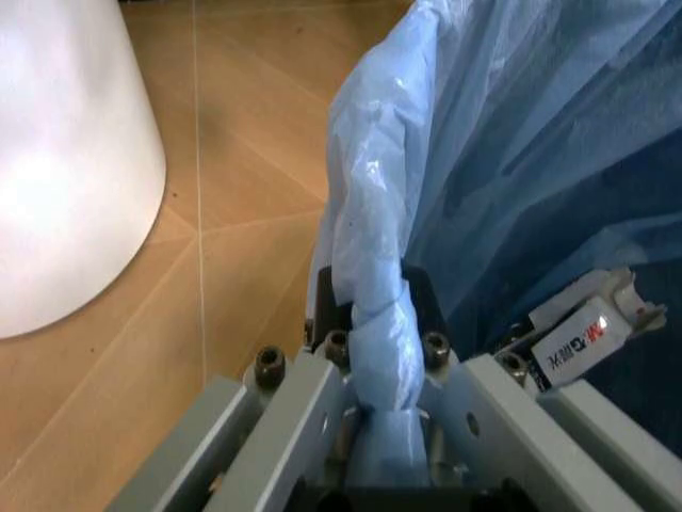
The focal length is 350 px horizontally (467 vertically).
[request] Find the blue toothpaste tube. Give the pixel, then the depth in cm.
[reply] blue toothpaste tube not found
[request] Where in the image do you see the light-blue bag, and how far from the camera (in cm)?
[reply] [501, 138], 17.6 cm
